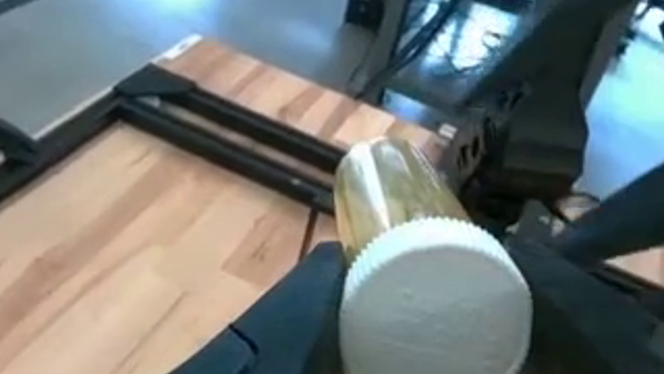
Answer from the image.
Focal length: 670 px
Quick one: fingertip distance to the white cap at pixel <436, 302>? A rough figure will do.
About 2 cm.
